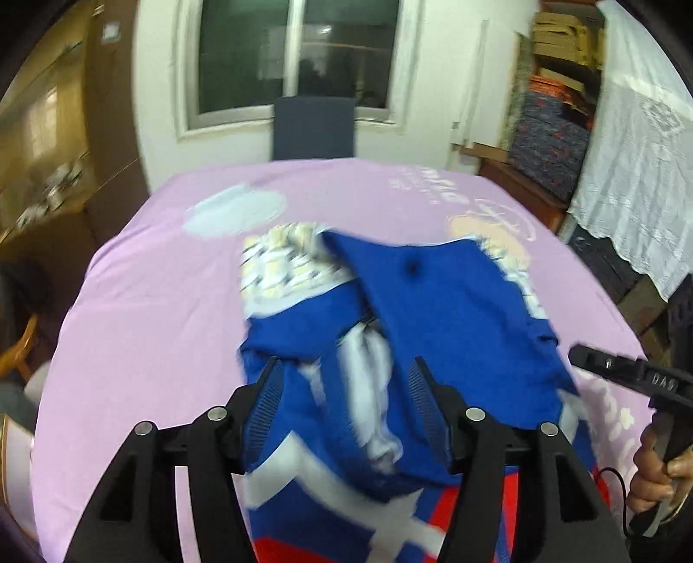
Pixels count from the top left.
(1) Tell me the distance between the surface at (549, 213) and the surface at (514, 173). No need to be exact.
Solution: Around 0.37 meters.
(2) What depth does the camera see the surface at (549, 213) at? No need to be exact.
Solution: Approximately 0.87 meters.
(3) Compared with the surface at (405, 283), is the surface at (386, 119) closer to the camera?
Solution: No.
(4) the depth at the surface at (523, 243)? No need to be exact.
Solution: Around 0.40 meters.
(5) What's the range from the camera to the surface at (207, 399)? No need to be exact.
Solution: Maybe 0.17 meters.
